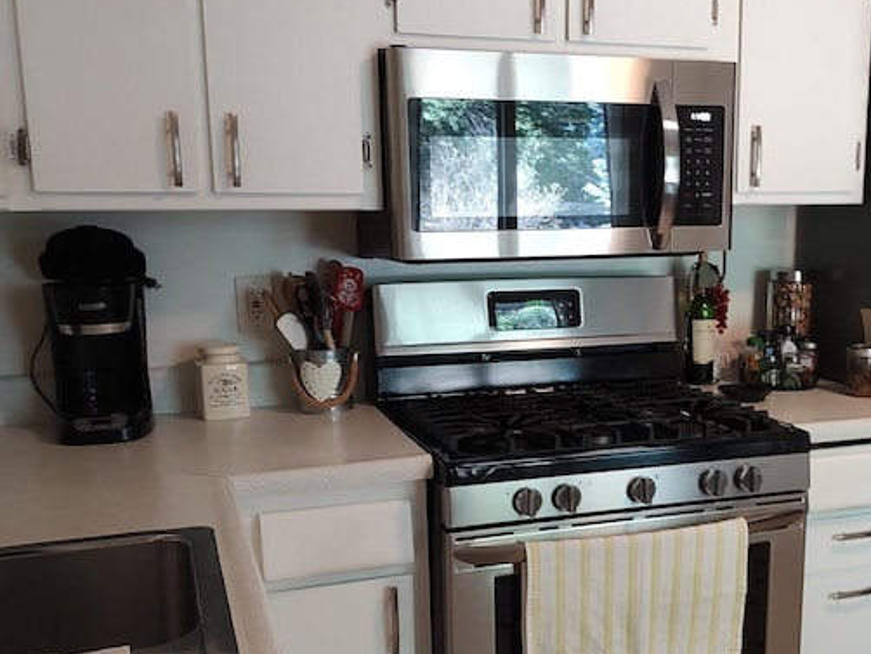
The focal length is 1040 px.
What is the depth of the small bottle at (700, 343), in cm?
273.2
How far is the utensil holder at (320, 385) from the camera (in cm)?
235.0
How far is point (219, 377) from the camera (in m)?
2.322
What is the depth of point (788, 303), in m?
2.828
